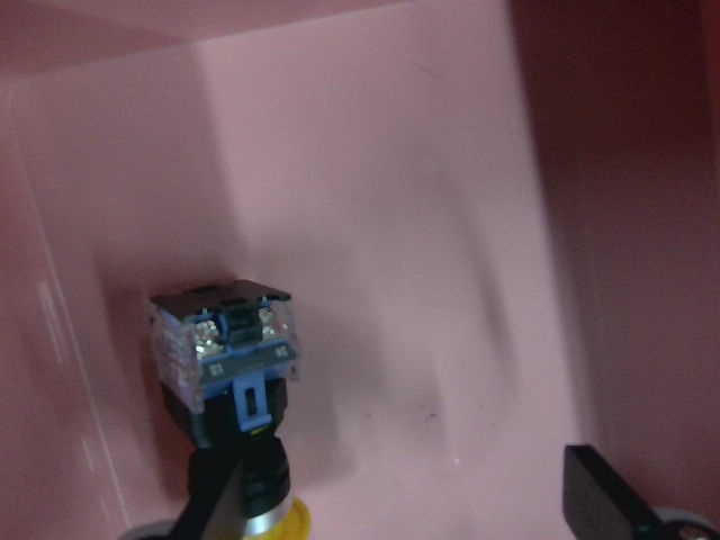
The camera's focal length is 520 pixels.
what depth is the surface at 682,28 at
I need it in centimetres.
approximately 16.5 cm
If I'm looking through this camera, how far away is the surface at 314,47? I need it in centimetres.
approximately 16.0 cm
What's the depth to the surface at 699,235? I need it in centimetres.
approximately 17.4 cm
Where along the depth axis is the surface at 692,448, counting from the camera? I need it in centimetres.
approximately 18.3 cm
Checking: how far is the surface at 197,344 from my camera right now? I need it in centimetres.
approximately 12.8 cm
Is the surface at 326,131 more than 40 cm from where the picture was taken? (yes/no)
no
